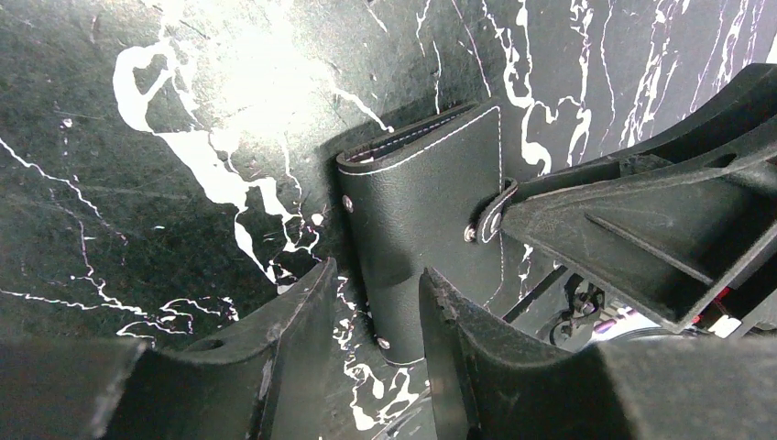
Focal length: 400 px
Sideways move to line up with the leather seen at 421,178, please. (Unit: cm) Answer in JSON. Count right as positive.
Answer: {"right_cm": 1.7}
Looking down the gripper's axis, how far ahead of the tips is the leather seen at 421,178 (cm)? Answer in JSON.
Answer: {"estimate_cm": 1.9}
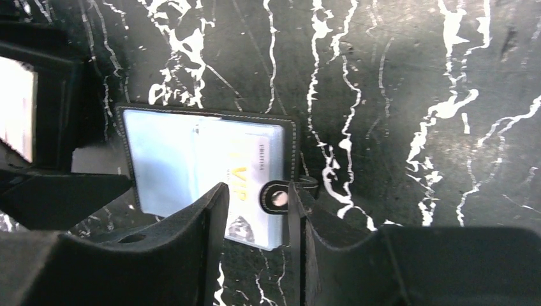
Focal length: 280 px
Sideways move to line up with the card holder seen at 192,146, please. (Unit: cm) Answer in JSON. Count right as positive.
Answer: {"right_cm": -5.1}
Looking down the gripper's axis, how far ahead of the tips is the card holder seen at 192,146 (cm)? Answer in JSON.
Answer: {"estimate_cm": 5.9}
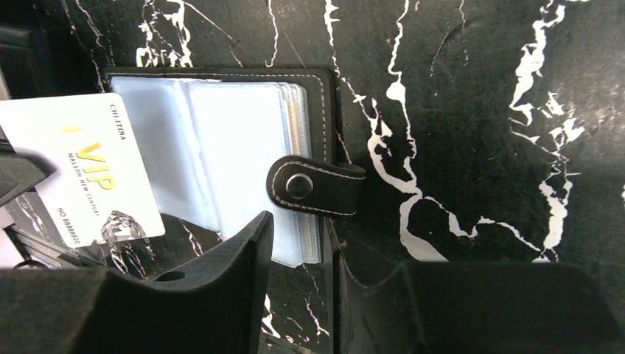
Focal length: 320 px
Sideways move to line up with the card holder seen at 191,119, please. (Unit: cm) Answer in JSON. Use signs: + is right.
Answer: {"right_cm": -5.6}
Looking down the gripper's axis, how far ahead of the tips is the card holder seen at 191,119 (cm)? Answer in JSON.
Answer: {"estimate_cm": 5.2}
